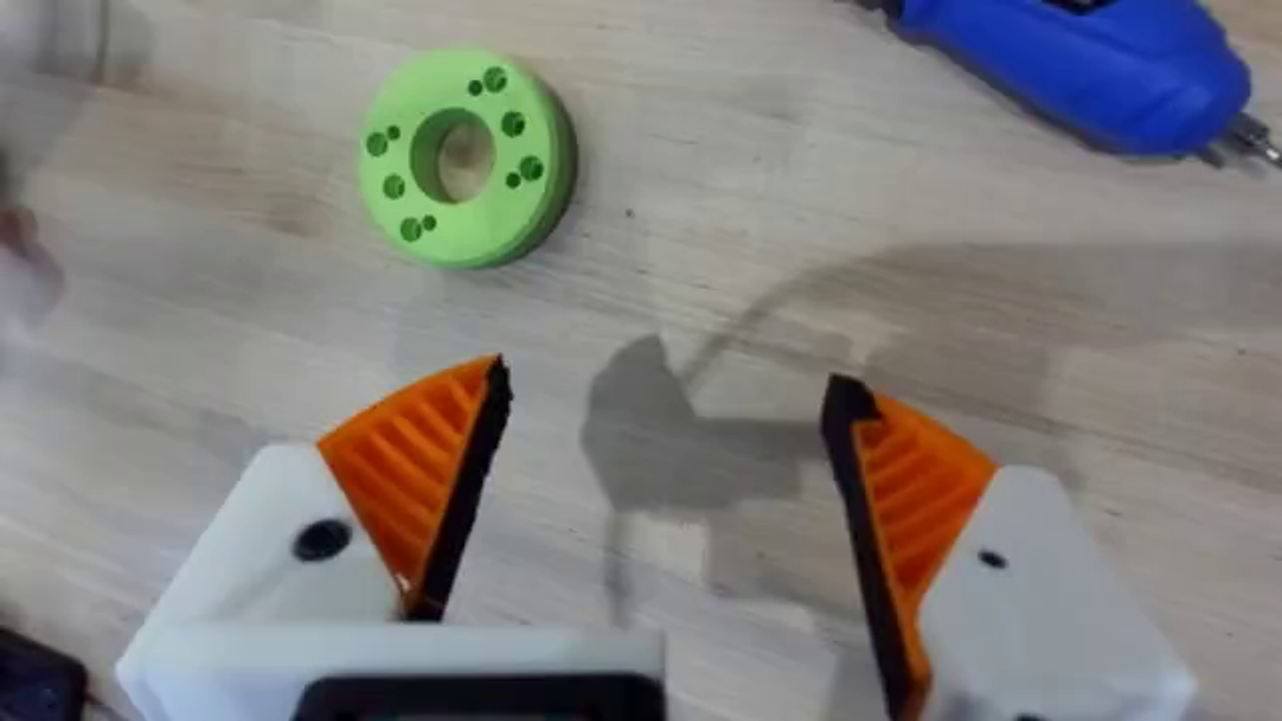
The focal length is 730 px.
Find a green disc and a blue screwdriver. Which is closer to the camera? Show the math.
Green disc: pixel (455, 89), depth ≈ 29.0 cm
Blue screwdriver: pixel (1124, 67), depth ≈ 21.5 cm
Compare the depths: 21.5 < 29.0
Closer to the camera: blue screwdriver
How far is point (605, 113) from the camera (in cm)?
29.6
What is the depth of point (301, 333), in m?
0.336
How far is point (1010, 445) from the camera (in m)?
0.266
